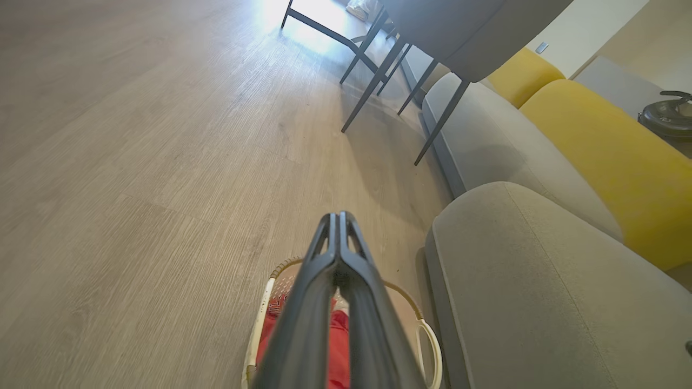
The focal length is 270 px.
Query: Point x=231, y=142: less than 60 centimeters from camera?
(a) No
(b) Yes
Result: a
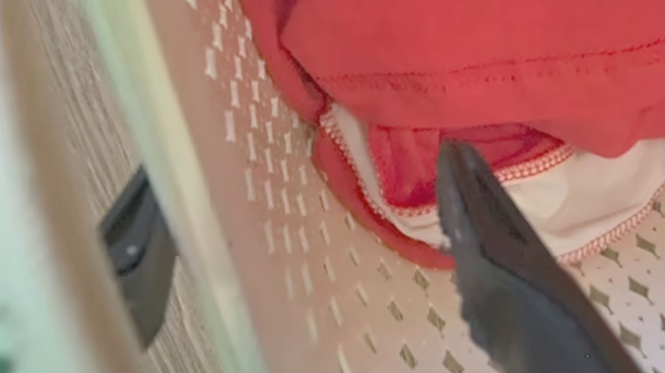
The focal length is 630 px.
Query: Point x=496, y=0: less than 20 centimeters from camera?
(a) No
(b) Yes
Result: b
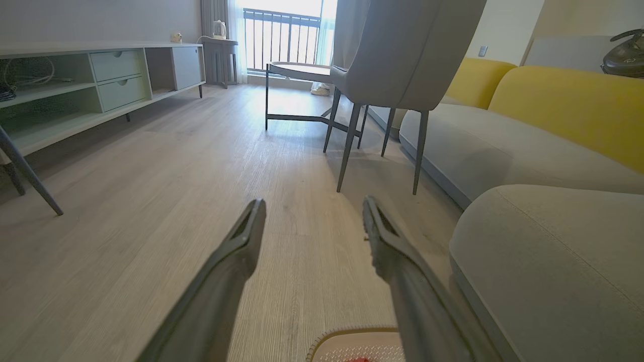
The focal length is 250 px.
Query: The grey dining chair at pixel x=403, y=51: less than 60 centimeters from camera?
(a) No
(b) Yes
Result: a
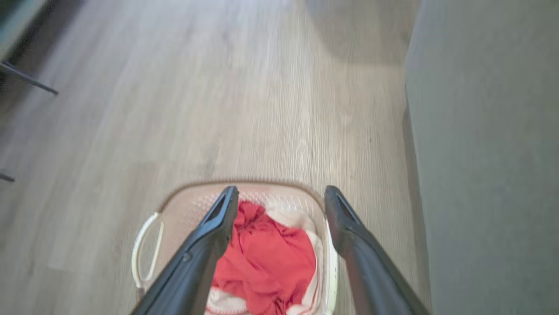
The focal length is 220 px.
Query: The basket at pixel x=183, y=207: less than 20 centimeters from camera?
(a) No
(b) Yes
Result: a
